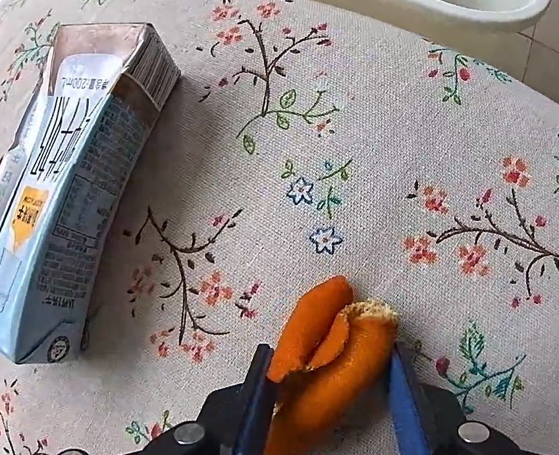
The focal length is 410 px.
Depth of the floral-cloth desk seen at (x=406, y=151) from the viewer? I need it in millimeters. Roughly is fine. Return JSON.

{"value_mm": 129}

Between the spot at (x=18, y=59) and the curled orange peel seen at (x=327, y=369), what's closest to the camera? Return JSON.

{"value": "curled orange peel seen at (x=327, y=369)"}

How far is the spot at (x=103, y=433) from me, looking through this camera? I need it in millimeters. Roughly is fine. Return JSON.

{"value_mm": 125}

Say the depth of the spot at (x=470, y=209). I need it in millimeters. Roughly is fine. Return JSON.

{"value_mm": 121}

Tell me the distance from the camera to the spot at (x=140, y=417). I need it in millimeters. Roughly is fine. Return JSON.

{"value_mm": 124}

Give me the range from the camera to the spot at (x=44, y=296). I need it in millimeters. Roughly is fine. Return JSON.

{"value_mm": 111}

